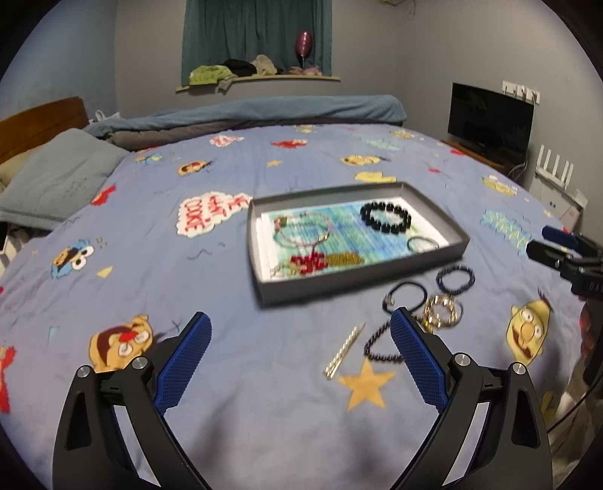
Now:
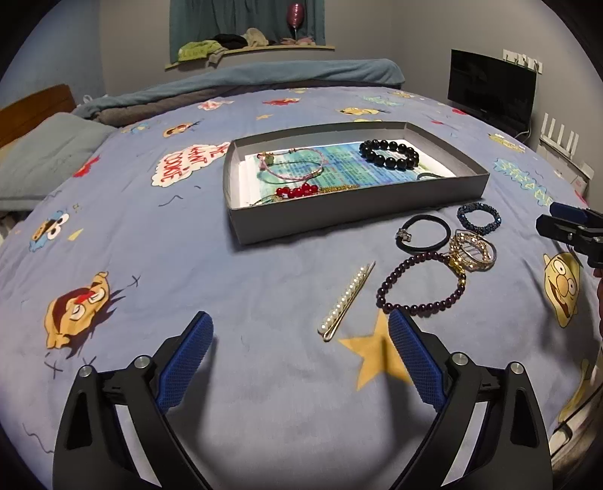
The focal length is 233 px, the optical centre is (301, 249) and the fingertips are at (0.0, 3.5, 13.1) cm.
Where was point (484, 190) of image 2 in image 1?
[464, 251]
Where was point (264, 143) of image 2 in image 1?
[279, 203]
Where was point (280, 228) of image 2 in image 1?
[296, 294]
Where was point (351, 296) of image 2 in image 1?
[346, 348]
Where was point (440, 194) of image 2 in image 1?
[424, 261]
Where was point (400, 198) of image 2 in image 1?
[390, 268]
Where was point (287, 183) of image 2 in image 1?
[299, 248]
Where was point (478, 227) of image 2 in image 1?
[452, 289]
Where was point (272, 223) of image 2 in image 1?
[290, 291]
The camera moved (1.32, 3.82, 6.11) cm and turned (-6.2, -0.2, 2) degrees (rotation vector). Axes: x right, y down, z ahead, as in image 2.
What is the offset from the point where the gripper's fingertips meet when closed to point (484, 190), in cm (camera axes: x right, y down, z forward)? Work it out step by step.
Same point in image 1: (464, 251)
Lens distortion: too large to triangulate
Estimated depth ≈ 21.5 cm
Right of the camera ≈ 22.6 cm
Down from the camera ≈ -7.2 cm
From the fingertips = (right, down, depth) - fingertips = (22.6, -7.2, 21.5) - (0.0, 3.5, 13.1) = (22.6, -10.7, 8.4) cm
Is that point where the fingertips would close? no
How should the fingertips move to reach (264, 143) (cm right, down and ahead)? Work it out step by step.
Same point in image 1: (279, 203)
Lens distortion: too large to triangulate
Estimated depth ≈ 30.7 cm
Right of the camera ≈ -5.3 cm
Down from the camera ≈ -15.2 cm
From the fingertips = (right, down, depth) - fingertips = (-5.3, -15.2, 30.7) - (0.0, 3.5, 13.1) = (-5.3, -18.7, 17.6) cm
Is that point where the fingertips would close? no
